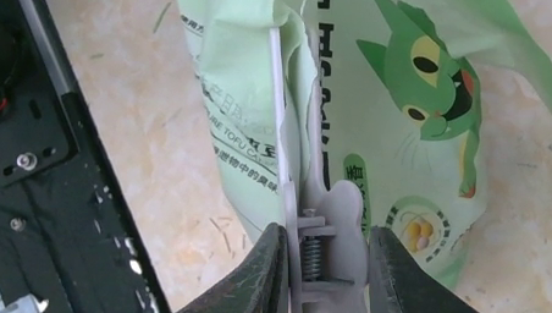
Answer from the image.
How far back from the lens is point (139, 312)? Reply in plain English.
Answer:
From where the picture was taken, point (139, 312) is about 420 mm away.
Which is farther from the spot the photo was taken from, point (485, 104) or point (276, 50)? Reply in plain English.
Answer:
Between point (276, 50) and point (485, 104), the one that lies farther from the camera is point (485, 104).
What's the range from the camera to point (301, 62)? Reply in plain English.
Answer:
From the look of it, point (301, 62) is 159 mm from the camera.
